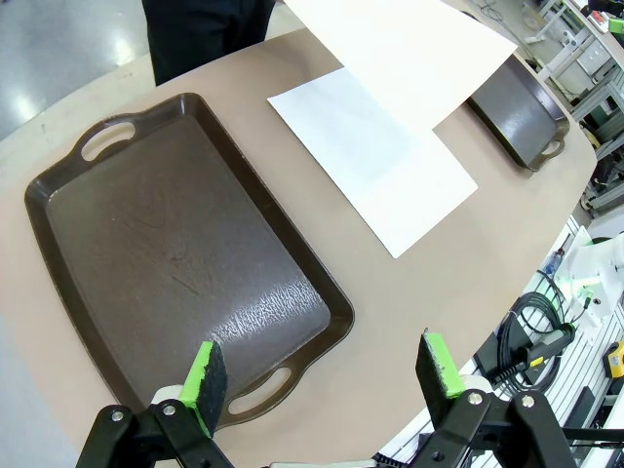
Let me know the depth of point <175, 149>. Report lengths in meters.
0.442 m.
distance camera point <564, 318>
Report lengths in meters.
Around 0.674 m.
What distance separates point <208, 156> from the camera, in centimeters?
It's about 44.8 cm away.
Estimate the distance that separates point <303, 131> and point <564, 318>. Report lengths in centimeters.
Around 73.3 cm, point to point.
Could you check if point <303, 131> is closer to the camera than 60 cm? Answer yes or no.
Yes.
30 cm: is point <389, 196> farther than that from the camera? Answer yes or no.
Yes.
